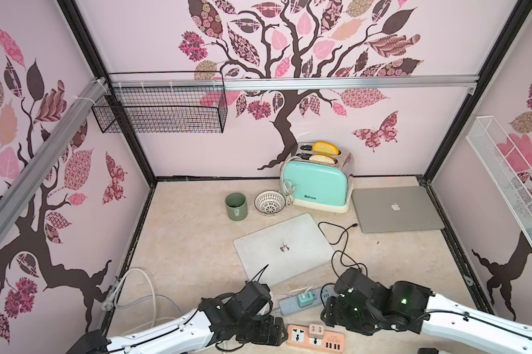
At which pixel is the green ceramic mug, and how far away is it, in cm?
(236, 203), 107.7 cm
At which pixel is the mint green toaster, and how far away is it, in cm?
(320, 180), 102.2 cm
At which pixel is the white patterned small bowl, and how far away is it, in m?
(269, 202), 1.132 m
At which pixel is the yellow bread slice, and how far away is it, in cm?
(318, 147), 107.2 cm
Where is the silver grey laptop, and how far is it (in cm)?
(378, 210), 111.5 cm
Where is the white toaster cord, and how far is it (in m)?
(288, 190), 1.045 m
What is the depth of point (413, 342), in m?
0.82
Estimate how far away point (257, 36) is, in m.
0.85
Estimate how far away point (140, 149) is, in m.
1.12
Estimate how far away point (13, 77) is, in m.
0.62
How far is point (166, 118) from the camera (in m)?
0.95
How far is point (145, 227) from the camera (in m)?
1.07
